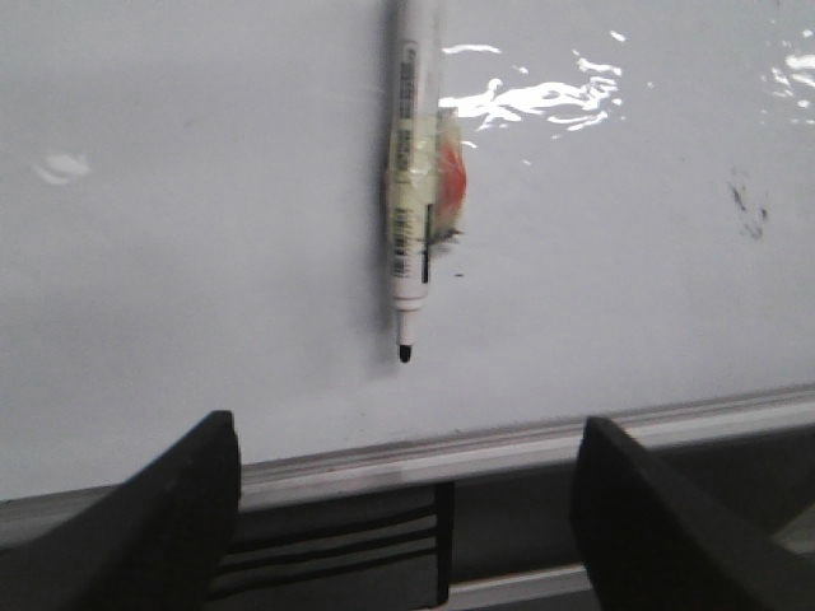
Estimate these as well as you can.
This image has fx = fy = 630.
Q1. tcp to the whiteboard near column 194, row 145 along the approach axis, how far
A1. The whiteboard near column 194, row 145 is 12.4 centimeters ahead.

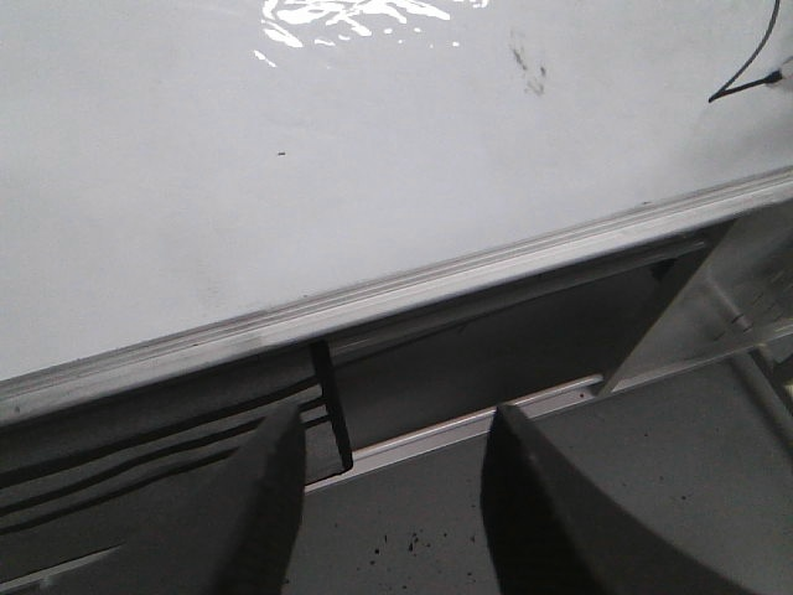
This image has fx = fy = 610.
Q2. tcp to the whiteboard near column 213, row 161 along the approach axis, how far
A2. The whiteboard near column 213, row 161 is 15.0 centimeters ahead.

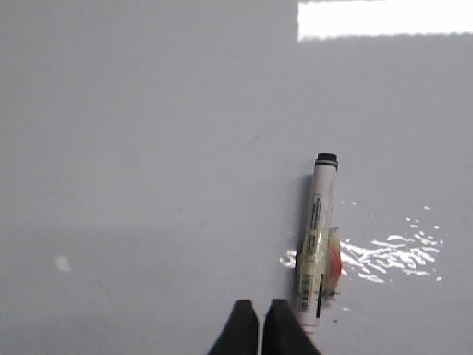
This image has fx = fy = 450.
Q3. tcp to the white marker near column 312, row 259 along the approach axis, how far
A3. The white marker near column 312, row 259 is 16.1 centimeters ahead.

